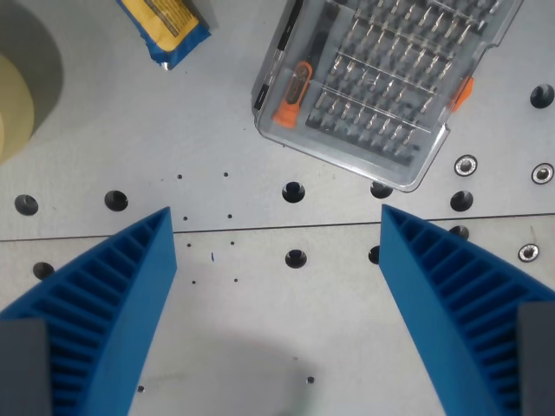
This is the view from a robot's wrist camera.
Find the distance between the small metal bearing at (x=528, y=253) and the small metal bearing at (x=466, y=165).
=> 3.9 inches
